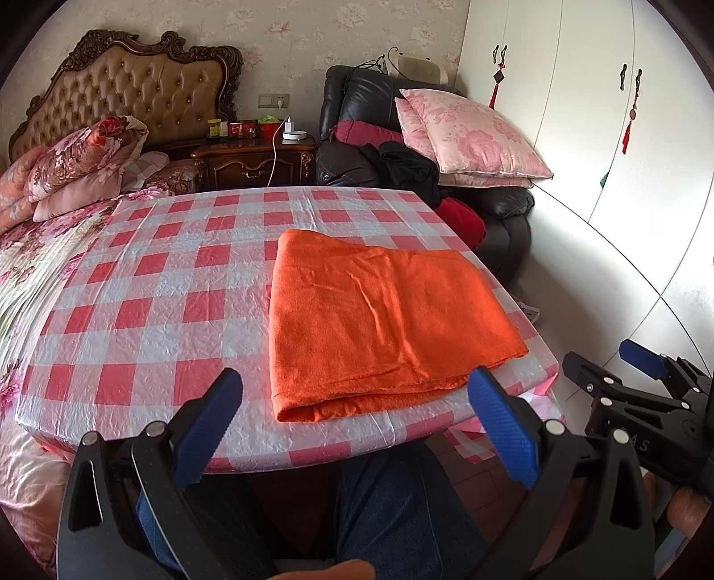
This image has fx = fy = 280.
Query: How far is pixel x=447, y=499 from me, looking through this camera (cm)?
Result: about 25.0 cm
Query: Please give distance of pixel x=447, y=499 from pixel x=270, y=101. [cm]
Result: about 172.1 cm
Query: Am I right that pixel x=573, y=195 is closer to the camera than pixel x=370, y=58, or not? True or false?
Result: true
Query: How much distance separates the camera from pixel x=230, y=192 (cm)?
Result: about 56.6 cm
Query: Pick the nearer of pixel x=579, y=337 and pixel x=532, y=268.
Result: pixel x=579, y=337
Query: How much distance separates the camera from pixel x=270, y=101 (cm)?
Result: about 119.5 cm
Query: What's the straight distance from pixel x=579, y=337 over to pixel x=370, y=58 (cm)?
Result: about 171.3 cm
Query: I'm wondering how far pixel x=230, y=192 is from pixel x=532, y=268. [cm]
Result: about 115.1 cm
